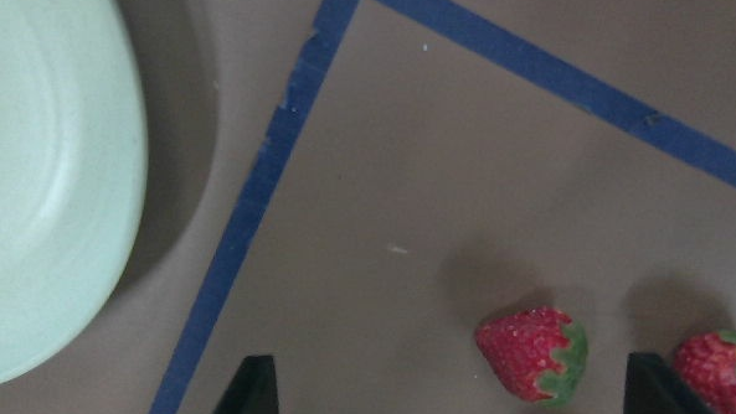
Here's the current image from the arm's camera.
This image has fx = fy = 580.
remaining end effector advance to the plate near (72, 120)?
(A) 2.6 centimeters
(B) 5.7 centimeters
(A)
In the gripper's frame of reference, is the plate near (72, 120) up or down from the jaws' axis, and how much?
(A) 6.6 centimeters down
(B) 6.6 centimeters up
(B)
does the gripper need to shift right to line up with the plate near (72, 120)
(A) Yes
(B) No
(B)
